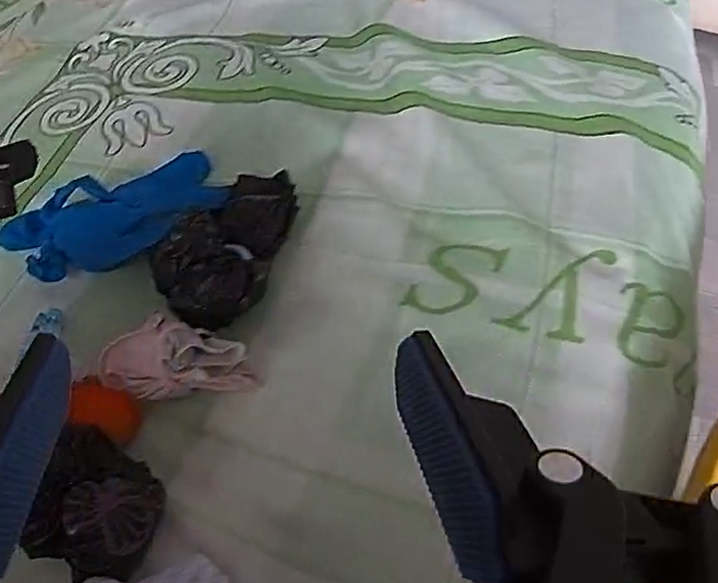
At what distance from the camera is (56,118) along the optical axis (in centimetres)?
49.0

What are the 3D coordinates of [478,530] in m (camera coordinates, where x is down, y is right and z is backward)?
(0.035, 0.018, -0.087)

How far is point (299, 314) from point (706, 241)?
803mm

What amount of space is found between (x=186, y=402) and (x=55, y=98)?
357 millimetres

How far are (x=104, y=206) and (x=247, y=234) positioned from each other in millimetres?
105

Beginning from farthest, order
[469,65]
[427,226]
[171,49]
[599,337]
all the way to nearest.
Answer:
[171,49] → [469,65] → [427,226] → [599,337]

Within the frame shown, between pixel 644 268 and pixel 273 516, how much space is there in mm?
236

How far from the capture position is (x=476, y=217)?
1.189 ft

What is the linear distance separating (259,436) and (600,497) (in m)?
0.24

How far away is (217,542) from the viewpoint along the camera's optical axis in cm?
27.2

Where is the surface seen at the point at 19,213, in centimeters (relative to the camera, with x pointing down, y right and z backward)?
(-5.3, -25.3, -42.0)

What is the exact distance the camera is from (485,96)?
0.42 metres

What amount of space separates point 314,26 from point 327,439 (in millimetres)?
373

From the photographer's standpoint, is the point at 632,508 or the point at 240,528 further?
the point at 240,528

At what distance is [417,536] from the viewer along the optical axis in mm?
266

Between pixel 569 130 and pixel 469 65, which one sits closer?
pixel 569 130

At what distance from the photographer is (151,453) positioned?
303 millimetres

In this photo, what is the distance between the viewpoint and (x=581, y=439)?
283 mm

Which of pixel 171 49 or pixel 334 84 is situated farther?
pixel 171 49

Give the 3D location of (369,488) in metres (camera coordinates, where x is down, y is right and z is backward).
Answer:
(0.091, 0.007, -0.282)

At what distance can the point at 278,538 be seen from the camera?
10.70 inches

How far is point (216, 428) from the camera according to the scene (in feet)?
1.02

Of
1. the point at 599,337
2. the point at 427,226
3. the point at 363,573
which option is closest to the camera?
the point at 363,573
